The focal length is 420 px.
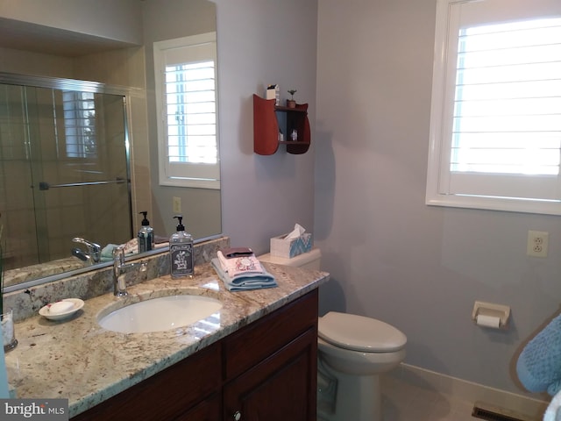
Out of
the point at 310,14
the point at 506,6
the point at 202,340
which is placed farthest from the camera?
the point at 310,14

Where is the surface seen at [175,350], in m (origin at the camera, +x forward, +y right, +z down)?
(1.08, -0.27, 0.35)

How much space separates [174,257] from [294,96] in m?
1.22

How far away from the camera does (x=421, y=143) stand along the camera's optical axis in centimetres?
233

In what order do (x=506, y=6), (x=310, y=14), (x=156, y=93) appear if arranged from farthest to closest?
(x=310, y=14), (x=506, y=6), (x=156, y=93)

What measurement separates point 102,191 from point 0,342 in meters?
0.90

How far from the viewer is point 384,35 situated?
2.37m

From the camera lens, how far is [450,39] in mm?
2189

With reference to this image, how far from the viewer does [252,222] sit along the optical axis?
2.20 m

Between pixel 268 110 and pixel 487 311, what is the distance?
1542 mm

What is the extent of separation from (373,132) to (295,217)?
2.21ft

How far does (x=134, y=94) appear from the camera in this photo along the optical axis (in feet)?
5.19

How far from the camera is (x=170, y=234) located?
174 cm

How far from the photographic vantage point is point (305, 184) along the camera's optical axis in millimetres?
2621

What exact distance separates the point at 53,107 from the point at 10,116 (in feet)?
0.44

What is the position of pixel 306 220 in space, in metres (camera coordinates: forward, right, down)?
(2.67, 0.16, 0.06)

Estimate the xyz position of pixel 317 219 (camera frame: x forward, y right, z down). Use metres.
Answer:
(2.75, 0.24, 0.06)

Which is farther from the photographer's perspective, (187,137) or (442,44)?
(442,44)

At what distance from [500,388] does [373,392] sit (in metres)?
0.76

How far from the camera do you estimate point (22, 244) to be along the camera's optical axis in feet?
4.26

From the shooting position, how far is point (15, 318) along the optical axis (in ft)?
4.01

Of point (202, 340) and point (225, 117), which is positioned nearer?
point (202, 340)

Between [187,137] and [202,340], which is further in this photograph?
[187,137]
